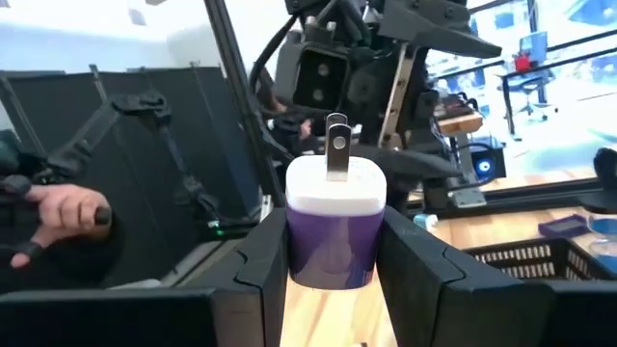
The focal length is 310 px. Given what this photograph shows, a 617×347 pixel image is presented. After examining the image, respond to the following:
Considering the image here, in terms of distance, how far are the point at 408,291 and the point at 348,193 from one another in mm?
29

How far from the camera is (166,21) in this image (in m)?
3.653

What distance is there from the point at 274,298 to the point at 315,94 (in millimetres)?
177

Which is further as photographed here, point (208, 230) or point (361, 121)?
point (208, 230)

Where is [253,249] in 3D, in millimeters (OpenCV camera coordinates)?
(-13, 19, 75)

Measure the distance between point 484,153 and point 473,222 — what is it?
152.4 centimetres

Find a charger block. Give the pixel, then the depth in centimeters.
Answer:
(334, 207), 8.6 centimeters

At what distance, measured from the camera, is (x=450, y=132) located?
1493 millimetres

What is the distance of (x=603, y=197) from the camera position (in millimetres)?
367

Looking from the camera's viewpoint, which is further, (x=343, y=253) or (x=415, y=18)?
(x=415, y=18)

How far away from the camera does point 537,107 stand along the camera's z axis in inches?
127.14

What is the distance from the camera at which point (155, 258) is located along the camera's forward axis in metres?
2.614

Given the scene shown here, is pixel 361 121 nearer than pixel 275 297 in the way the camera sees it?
No

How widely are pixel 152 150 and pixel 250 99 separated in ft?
7.680

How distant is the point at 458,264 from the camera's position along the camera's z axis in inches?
2.56

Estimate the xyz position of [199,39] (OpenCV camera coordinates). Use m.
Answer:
(-1.255, -1.536, 3.647)

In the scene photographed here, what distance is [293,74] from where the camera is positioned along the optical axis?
0.220 metres

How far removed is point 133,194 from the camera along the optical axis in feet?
8.267
